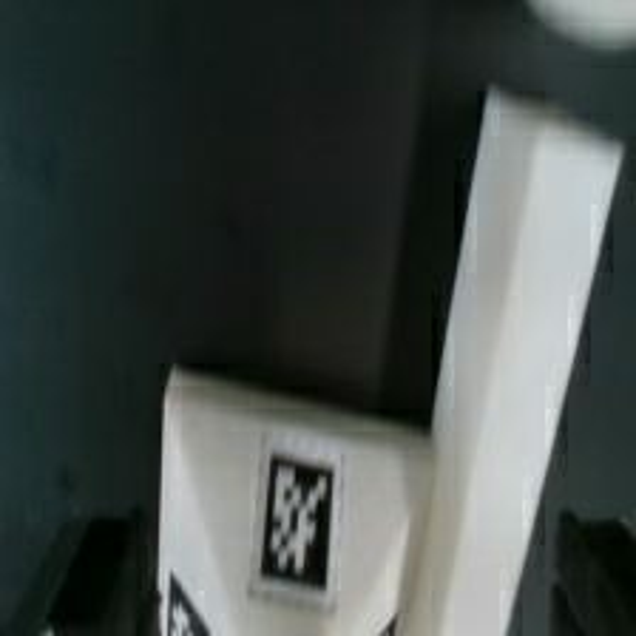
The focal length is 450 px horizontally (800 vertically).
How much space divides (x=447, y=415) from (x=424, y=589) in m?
0.034

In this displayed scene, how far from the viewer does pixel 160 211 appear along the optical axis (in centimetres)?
13.3

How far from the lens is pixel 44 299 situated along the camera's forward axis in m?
0.137

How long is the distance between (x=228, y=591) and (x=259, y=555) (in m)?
0.013

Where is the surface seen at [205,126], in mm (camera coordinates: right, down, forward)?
(-33, -30, 127)

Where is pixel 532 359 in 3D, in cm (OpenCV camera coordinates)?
(5.3, 0.7, 11.4)

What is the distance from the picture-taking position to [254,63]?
12.4 centimetres

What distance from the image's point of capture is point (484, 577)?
0.130m

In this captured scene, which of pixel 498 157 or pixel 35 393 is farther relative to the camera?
pixel 35 393

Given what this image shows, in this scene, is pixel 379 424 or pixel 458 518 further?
pixel 379 424

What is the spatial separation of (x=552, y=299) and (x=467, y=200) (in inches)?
1.33

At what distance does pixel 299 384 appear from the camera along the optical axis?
0.487ft

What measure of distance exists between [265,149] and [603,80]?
0.099m

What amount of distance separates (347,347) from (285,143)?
0.139ft

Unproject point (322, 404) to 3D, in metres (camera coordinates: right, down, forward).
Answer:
(0.000, 0.017, 0.151)

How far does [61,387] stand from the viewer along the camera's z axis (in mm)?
144

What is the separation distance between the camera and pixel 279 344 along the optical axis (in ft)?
0.475

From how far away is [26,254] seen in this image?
13.4 centimetres

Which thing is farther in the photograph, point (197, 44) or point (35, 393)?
point (35, 393)

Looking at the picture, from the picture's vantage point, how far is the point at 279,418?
0.139 m

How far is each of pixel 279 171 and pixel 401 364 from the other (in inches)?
2.12
